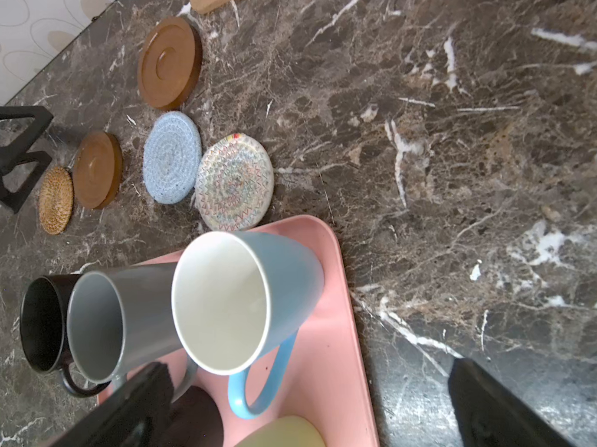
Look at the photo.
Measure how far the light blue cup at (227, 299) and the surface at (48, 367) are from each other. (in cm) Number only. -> 21.8
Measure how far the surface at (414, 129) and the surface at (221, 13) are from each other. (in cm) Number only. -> 27.1
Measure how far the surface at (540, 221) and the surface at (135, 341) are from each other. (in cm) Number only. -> 29.9
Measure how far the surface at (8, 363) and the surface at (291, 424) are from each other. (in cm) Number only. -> 62.7
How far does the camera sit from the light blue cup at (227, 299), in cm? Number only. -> 23.4
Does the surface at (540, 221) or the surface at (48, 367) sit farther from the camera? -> surface at (48, 367)
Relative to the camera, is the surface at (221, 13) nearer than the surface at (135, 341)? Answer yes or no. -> No.
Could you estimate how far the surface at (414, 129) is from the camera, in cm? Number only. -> 23.3
